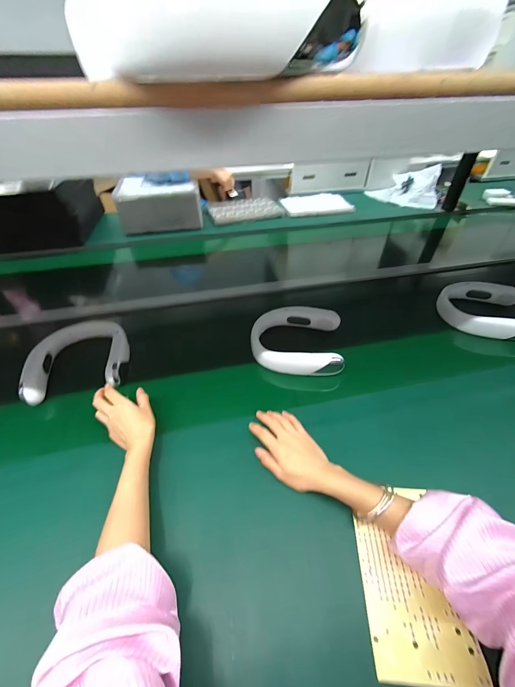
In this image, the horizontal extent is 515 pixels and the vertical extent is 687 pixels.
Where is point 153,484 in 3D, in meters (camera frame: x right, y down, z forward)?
(-0.160, 0.217, 0.425)

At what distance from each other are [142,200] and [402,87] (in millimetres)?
1062

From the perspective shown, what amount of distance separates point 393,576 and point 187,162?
1401 mm

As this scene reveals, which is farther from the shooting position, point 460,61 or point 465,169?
point 465,169

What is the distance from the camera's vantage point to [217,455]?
47.1 cm

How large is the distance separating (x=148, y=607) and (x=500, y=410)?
61.4cm

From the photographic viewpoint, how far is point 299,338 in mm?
697

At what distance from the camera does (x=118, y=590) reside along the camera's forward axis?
25.6 centimetres

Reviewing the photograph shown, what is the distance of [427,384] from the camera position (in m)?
0.655

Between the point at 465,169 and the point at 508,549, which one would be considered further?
the point at 465,169

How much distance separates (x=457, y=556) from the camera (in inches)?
11.45

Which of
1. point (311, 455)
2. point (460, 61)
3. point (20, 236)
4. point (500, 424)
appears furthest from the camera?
point (20, 236)

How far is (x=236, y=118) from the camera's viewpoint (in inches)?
43.25

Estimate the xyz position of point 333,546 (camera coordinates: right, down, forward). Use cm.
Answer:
(10.0, 26.7, 36.4)

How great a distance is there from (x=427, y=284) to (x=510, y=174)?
87.2cm

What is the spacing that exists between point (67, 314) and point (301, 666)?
1.401 meters

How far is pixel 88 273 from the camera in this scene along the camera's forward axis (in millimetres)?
1240

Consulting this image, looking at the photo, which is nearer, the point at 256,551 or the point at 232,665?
the point at 232,665

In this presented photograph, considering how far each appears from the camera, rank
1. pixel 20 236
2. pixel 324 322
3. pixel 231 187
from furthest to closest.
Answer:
pixel 231 187 > pixel 20 236 > pixel 324 322

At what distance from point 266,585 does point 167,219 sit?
1188mm

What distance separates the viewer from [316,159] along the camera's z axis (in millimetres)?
1394

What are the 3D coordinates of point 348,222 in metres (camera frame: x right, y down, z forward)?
(0.543, -0.722, 1.647)

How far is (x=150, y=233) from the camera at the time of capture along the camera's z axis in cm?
115.1
